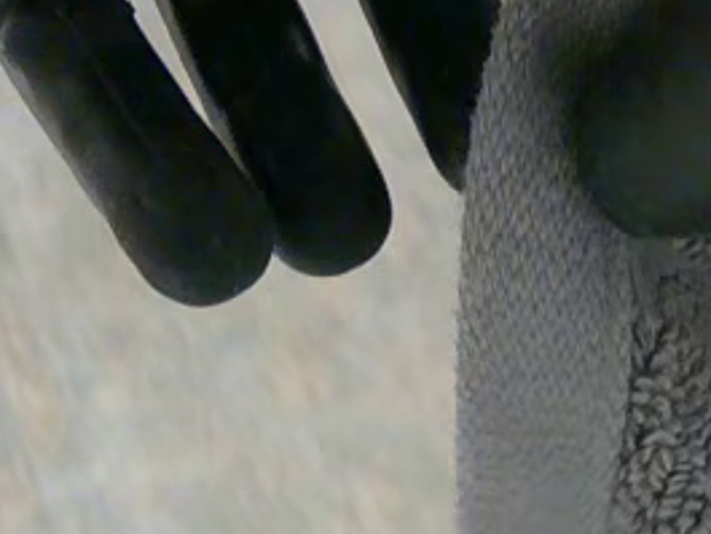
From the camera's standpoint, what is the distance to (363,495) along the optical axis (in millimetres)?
634

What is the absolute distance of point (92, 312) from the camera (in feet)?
2.106

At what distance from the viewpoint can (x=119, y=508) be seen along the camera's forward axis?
636 mm

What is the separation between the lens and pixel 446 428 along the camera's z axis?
0.635m

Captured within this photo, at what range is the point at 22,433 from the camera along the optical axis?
639 millimetres

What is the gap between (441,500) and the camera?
63.3 centimetres

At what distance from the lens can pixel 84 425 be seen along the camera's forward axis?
2.095 ft

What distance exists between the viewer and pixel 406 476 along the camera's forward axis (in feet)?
2.079

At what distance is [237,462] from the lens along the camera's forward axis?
2.087 ft
